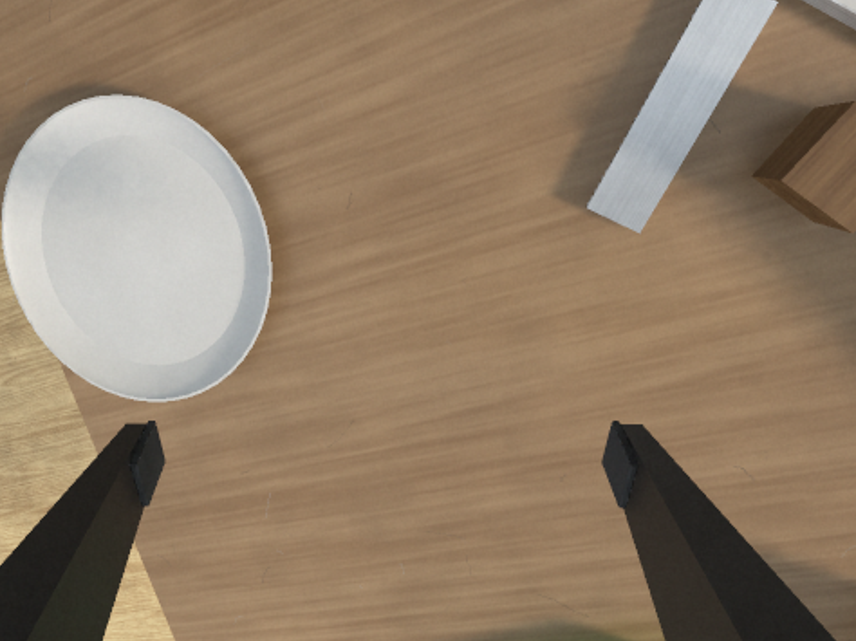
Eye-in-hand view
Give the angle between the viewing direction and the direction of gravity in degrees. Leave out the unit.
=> 18
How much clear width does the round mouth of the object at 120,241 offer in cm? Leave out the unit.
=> 13
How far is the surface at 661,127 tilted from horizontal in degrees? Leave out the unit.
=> 0
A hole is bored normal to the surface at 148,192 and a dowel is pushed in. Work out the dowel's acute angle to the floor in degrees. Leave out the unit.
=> 90
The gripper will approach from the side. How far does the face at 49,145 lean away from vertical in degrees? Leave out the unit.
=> 65
